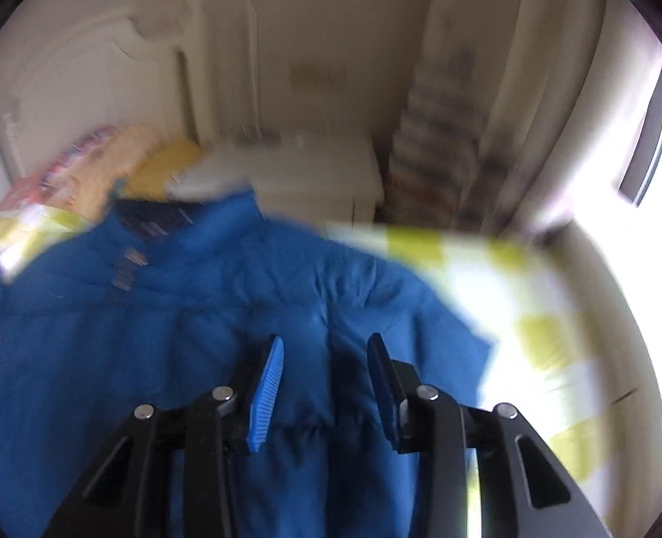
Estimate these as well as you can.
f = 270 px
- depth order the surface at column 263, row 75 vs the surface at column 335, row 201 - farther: the surface at column 263, row 75
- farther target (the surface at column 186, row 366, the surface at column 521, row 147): the surface at column 521, row 147
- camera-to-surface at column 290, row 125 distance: 81.5 cm
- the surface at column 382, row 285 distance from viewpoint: 18.1 cm
